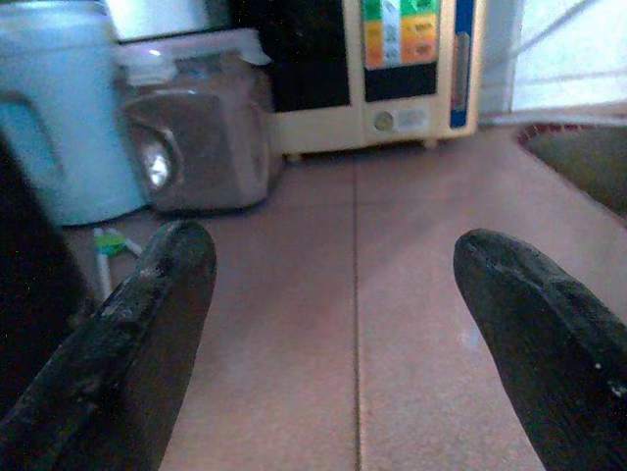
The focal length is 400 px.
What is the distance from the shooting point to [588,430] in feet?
0.198

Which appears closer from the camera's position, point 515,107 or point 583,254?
point 583,254

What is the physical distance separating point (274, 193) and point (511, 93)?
1.255ft

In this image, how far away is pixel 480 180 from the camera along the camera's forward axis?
14.36 inches

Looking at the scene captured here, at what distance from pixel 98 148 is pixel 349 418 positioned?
0.975ft

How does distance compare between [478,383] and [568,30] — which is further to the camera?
[568,30]

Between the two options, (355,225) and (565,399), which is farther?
(355,225)

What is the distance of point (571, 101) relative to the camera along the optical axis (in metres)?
0.544

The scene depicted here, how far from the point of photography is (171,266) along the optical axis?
7.7cm

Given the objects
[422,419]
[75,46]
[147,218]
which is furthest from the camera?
[147,218]

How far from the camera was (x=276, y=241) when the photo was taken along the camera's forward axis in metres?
0.304

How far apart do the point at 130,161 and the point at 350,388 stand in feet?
0.909

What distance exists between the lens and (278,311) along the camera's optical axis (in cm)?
23.3

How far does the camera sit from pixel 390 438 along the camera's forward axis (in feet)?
0.518

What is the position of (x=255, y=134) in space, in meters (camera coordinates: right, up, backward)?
(-0.053, 0.083, -0.326)

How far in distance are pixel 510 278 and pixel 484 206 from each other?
0.261 metres

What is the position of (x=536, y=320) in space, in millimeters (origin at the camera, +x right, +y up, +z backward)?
(39, -15, -70)

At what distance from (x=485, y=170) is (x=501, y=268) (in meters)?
0.334

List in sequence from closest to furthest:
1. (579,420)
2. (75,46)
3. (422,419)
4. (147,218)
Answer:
(579,420)
(422,419)
(75,46)
(147,218)

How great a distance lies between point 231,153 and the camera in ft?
1.037

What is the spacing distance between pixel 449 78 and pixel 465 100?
29mm

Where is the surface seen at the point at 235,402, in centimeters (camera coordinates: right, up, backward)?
(-3.9, -7.7, -18.1)

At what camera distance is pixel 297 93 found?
1.276 ft
